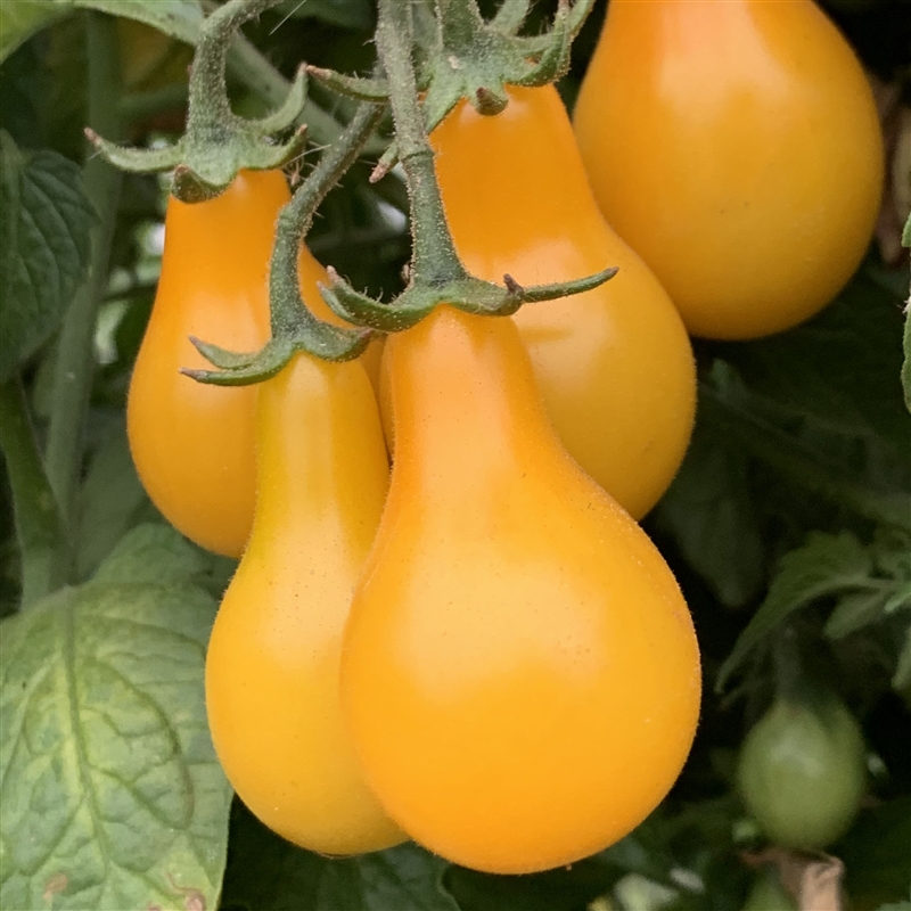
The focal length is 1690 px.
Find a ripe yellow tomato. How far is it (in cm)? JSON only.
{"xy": [509, 622], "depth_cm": 13.5}
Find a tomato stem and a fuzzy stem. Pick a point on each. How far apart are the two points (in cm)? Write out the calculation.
Tomato stem: at (301, 224), depth ≈ 15.2 cm
Fuzzy stem: at (96, 280), depth ≈ 22.0 cm
Difference across the image ≈ 3.3 cm
Depth difference = 22.0 - 15.2 = 6.8 cm
Distance = sqrt(difference across the image^2 + depth difference^2) = sqrt(3.3^2 + 6.8^2) = 7.6 cm
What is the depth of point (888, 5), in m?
0.201
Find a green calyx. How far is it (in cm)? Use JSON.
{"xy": [448, 295], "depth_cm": 14.4}
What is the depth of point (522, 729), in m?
0.135
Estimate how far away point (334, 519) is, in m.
0.153
